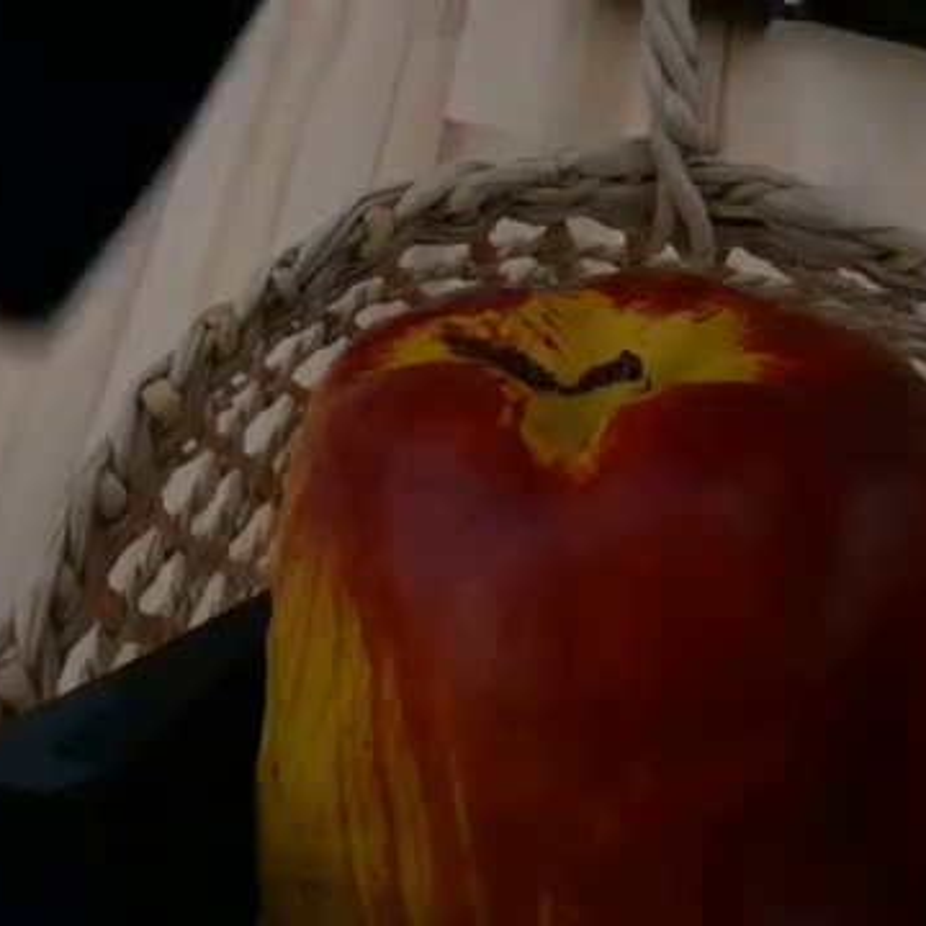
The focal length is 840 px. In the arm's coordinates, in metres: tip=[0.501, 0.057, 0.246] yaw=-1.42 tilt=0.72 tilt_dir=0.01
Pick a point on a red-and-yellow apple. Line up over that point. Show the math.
Red-and-yellow apple: at (631, 641)
Going straight down, the gripper lands at: (620, 616)
Gap right in the image: about -0.009 m
Gap up in the image: about -0.011 m
Image right, in the arm's axes = (cos(yaw), sin(yaw)) = (cos(-1.42), sin(-1.42)) = (0.150, -0.989)
Image up, in the arm's axes = (-sin(yaw), cos(yaw)) = (0.989, 0.150)
Move = gap right * image right + gap up * image up = -0.009 * (0.150, -0.989) + (-0.011) * (0.989, 0.150) = (-0.012, 0.007) m
Target = tip + move = (0.501, 0.057) + (-0.012, 0.007) = (0.489, 0.064) m
Length of the move = sqrt((-0.012)^2 + 0.007^2) = 0.014 m
Already lined up (within 0.02 m)? 0.014 < 0.02, so yes
